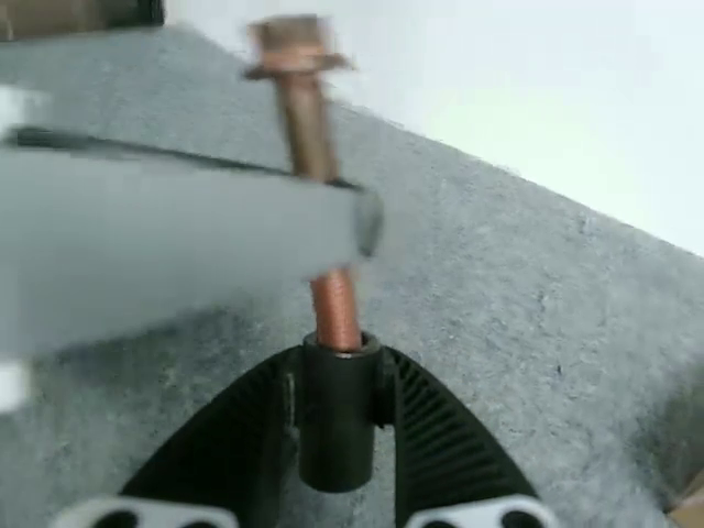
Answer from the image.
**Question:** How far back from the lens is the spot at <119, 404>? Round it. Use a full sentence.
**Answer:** In this image, the depth of the spot at <119, 404> is roughly 22 cm.

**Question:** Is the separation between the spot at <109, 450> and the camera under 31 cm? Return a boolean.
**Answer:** true

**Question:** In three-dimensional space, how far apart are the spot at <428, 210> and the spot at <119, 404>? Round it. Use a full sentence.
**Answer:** The distance separating the spot at <428, 210> and the spot at <119, 404> is roughly 26 cm.

